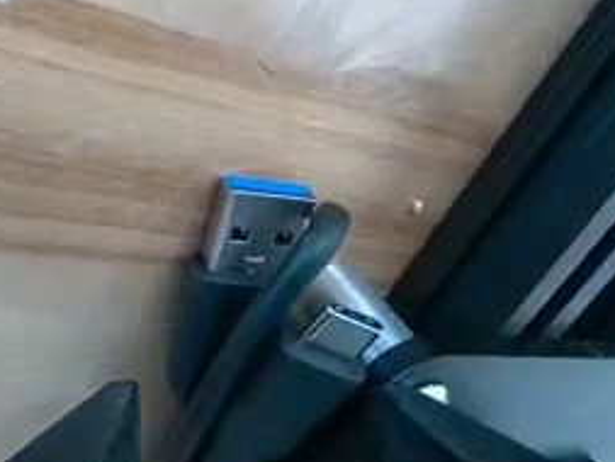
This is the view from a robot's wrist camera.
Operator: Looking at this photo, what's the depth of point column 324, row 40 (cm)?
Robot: approximately 9.3 cm
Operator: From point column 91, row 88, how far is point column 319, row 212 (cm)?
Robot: approximately 3.8 cm
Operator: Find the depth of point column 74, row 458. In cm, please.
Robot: approximately 7.6 cm
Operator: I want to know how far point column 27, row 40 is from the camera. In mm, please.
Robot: approximately 75 mm
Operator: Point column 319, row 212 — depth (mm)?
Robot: approximately 107 mm
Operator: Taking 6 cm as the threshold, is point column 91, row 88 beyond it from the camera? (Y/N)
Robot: Y
